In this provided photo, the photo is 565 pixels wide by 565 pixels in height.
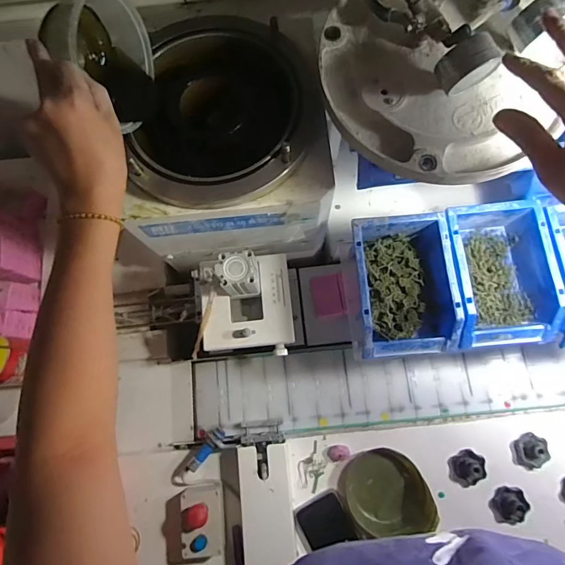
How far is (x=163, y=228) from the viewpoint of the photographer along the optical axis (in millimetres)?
502

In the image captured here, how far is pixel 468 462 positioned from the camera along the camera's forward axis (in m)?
0.615

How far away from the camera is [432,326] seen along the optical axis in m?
0.558

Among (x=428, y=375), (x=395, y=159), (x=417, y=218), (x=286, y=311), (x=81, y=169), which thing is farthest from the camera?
(x=428, y=375)

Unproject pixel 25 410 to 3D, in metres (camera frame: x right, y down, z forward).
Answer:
(-0.199, 0.098, 0.319)

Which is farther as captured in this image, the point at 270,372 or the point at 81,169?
the point at 270,372

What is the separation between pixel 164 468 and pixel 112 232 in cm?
45.2

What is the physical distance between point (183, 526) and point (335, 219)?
1.719 feet

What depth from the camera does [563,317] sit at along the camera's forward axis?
0.495 meters

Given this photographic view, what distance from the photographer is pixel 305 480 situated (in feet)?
2.066

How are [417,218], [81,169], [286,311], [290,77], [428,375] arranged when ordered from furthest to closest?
[428,375] → [286,311] → [417,218] → [290,77] → [81,169]

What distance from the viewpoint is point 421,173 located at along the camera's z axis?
0.374m

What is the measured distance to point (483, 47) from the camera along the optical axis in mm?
324

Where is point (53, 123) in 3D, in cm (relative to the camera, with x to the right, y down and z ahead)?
(-18.2, -12.7, 30.9)

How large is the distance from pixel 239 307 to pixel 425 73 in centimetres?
39.2

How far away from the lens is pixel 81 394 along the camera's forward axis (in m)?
0.326

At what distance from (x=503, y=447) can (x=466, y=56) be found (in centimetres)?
56.0

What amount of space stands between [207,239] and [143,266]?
0.700ft

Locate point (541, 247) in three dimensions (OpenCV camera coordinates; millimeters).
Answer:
(327, -47, 504)

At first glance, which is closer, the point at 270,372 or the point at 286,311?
the point at 286,311

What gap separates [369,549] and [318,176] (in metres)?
0.362

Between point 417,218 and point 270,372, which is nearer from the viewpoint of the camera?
point 417,218

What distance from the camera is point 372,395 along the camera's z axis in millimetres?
642
